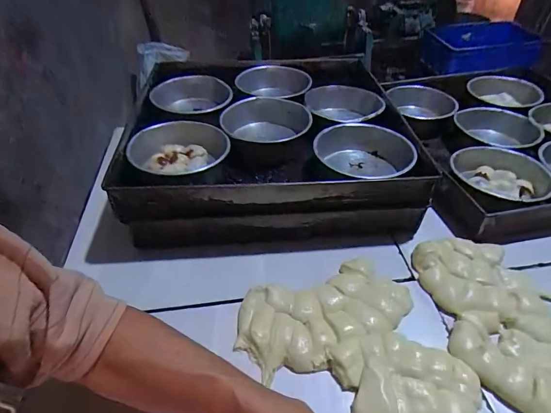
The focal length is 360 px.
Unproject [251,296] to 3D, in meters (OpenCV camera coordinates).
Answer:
(-0.031, 0.119, 0.468)

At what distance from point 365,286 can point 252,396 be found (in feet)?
0.797

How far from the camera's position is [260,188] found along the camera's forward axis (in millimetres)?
479

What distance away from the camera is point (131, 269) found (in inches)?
20.81

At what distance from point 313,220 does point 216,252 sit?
5.95 inches

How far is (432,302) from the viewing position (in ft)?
1.553

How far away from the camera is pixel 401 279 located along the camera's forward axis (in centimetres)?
50.8

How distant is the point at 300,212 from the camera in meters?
0.516

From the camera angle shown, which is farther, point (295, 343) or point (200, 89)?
point (200, 89)

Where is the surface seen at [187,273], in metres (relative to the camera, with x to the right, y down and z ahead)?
(-0.132, 0.101, 0.535)

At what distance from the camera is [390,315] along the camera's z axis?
0.448 m

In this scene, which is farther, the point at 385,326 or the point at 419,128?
the point at 419,128

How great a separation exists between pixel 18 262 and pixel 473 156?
0.696m

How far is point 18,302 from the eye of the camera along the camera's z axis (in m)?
0.261

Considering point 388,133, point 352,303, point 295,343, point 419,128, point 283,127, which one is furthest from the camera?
point 419,128

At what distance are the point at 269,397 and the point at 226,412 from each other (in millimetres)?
36

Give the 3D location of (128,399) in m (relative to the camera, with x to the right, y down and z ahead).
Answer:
(-0.122, 0.161, 0.297)

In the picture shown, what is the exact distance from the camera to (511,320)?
44.1cm

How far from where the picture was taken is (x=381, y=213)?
52.6 cm

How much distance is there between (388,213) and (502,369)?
0.761ft

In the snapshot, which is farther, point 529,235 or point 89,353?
point 529,235

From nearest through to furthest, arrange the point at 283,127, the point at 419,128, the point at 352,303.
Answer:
the point at 352,303 < the point at 283,127 < the point at 419,128

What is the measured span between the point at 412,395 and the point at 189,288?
33.0 cm
